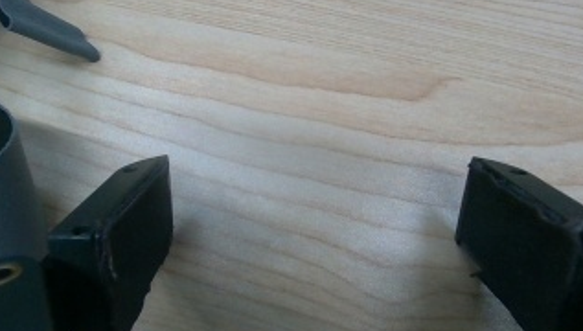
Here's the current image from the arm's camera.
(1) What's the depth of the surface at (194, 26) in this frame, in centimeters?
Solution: The camera is 14.0cm from the surface at (194, 26).
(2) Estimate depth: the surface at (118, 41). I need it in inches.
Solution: About 5.3in from the camera.
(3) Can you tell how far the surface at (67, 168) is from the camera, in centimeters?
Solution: 11.2cm from the camera.
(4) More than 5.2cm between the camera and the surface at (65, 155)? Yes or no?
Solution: yes
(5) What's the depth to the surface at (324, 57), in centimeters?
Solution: I'd say 13.4cm.
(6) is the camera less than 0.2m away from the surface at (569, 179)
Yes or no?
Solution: yes
